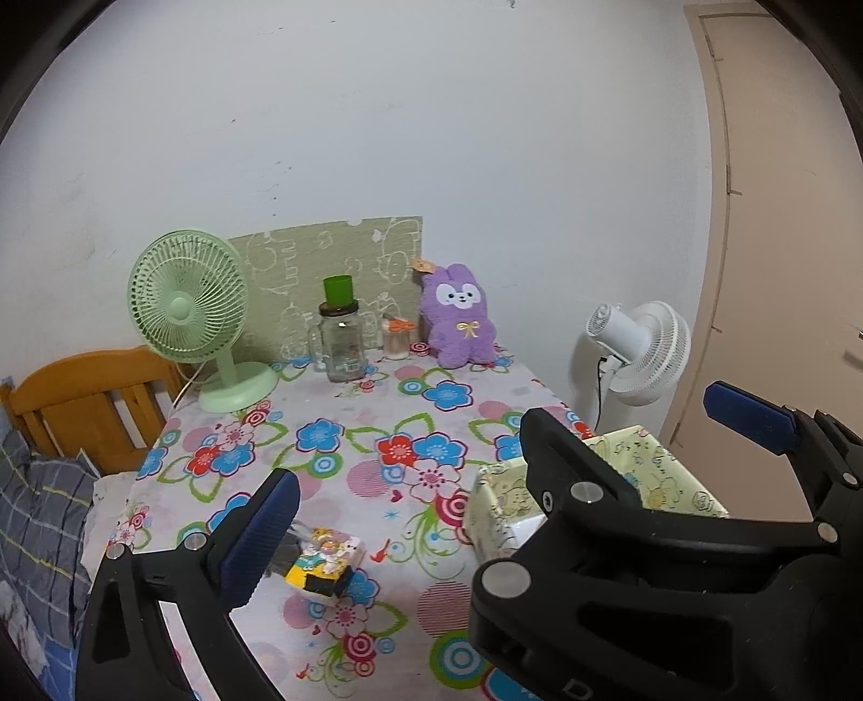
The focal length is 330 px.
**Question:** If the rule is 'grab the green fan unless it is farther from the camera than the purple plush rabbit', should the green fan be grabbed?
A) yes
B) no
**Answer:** A) yes

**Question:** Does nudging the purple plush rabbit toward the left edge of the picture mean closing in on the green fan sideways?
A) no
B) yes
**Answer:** B) yes

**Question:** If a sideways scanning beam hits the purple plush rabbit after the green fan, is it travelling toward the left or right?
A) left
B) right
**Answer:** B) right

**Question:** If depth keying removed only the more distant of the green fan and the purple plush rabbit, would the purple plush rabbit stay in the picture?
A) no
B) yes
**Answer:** A) no

